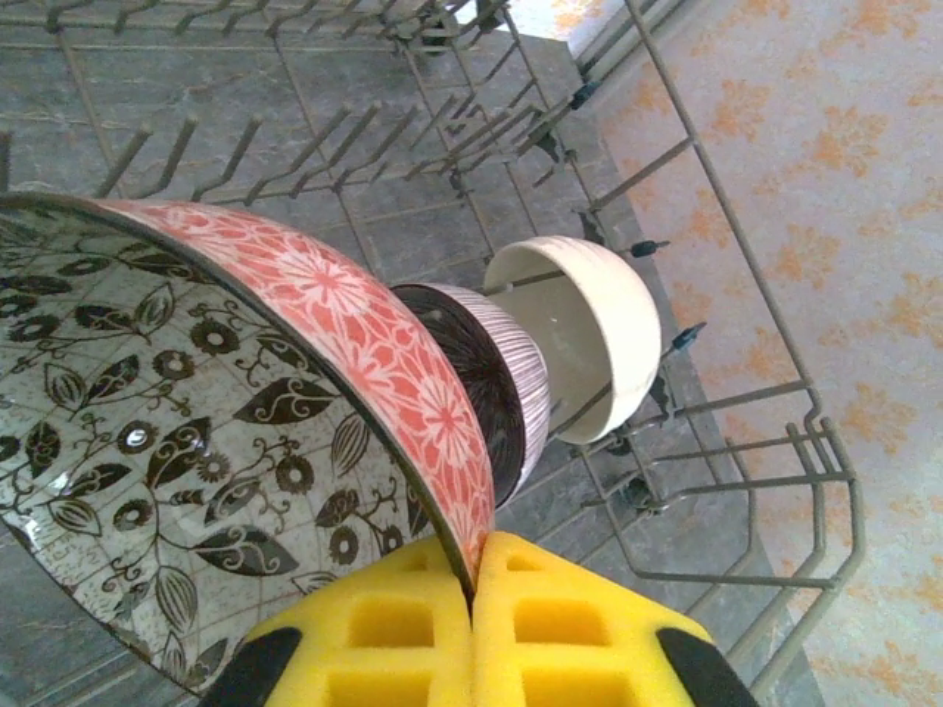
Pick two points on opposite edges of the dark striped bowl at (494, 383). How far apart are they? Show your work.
Physical span ≈ 8.5 cm
Edge pixels: (448, 284), (535, 465)
Apparent span = √((535 - 448)² + (465 - 284)²) = 201 px
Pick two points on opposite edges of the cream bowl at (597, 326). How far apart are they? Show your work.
Physical span ≈ 10.3 cm
Edge pixels: (541, 237), (628, 419)
Apparent span = √((628 - 541)² + (419 - 237)²) = 202 px
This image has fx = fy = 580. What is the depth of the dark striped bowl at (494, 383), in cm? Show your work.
Depth = focal length · physical span / apparent span = 580 · 8.5 / 201 = 24.5 cm
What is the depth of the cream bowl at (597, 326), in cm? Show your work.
Depth = focal length · physical span / apparent span = 580 · 10.3 / 202 = 29.6 cm
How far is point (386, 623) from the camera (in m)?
0.072
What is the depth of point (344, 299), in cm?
8.2
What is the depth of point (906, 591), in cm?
46.6
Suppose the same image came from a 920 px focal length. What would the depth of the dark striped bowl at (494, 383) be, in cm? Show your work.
Depth = focal length · physical span / apparent span = 920 · 8.5 / 201 = 38.9 cm
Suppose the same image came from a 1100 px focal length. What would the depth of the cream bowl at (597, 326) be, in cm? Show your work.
Depth = focal length · physical span / apparent span = 1100 · 10.3 / 202 = 56.1 cm
